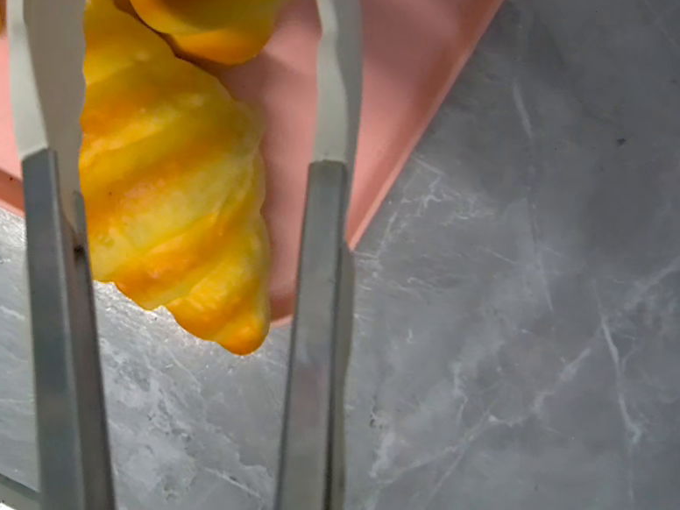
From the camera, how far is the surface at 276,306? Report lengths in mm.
248 millimetres
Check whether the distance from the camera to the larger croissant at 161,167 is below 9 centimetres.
no
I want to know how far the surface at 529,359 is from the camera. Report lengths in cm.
28.5 centimetres
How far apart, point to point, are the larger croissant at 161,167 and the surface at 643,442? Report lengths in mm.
246 millimetres
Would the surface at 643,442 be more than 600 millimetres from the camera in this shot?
no
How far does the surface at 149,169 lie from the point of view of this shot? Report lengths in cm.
17.4 centimetres
